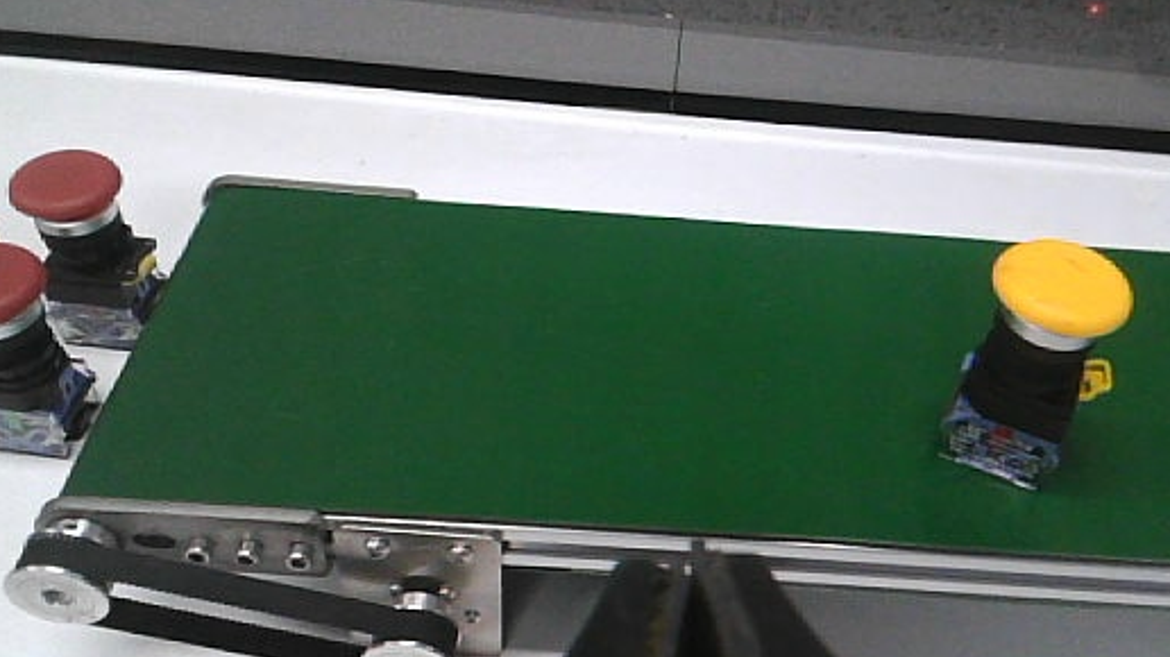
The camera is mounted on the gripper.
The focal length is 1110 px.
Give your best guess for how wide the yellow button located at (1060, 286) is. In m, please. 0.038 m
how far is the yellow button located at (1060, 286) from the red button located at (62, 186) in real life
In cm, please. 34.5 cm
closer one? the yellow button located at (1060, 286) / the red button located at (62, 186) The yellow button
